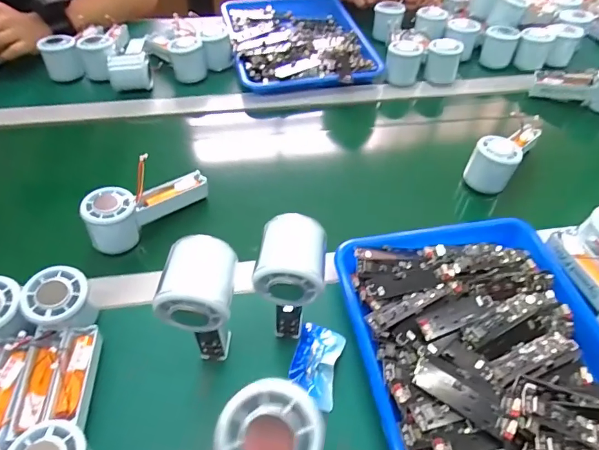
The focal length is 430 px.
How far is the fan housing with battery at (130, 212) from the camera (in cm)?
53.1
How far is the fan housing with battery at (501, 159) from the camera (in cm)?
60.6
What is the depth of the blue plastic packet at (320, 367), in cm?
42.9
